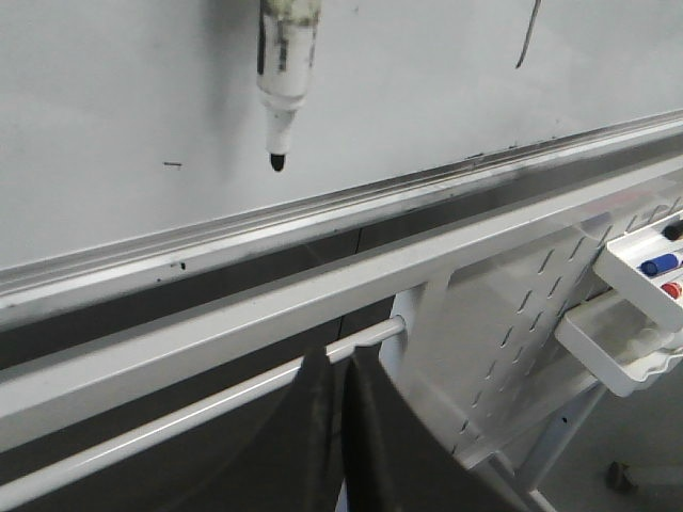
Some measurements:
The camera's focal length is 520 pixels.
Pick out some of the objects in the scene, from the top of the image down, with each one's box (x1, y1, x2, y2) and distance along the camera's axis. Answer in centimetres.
- white marker: [257, 0, 321, 171]; 13.1 cm
- white plastic tray: [594, 211, 683, 332]; 44.9 cm
- blue marker: [640, 250, 683, 277]; 47.2 cm
- white plastic tray: [555, 291, 683, 397]; 50.7 cm

